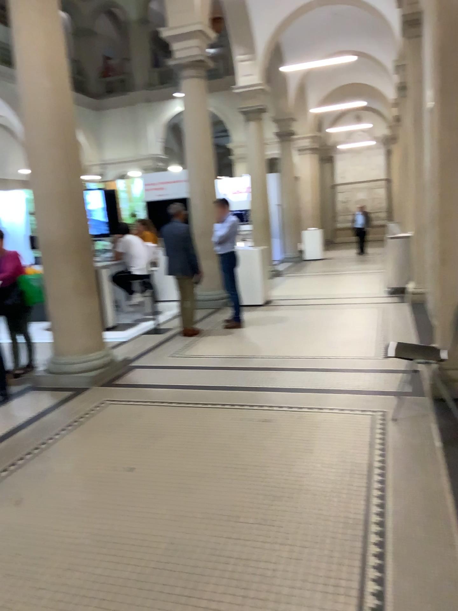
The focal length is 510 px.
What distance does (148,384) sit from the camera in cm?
484

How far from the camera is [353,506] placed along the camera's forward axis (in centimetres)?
259

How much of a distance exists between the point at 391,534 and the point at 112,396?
2870mm

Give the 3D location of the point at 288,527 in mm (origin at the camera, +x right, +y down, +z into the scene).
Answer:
(285, 1085, 2451)

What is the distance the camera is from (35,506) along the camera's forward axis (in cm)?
285

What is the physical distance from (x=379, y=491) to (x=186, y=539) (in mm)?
1051

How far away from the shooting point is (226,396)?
14.5 ft

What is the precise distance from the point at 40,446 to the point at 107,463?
2.13 feet

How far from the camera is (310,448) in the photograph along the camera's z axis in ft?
10.7

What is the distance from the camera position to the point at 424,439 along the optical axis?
10.7 ft

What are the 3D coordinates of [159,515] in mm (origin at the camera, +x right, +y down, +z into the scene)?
(-368, 1111, 2652)

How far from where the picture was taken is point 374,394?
416 cm

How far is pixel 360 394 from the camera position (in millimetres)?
4199

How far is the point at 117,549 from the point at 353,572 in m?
1.10

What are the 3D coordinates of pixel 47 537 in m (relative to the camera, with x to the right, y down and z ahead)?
(-0.92, 1.18, 2.55)

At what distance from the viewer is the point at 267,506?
2650 mm

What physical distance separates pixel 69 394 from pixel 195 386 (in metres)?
1.18
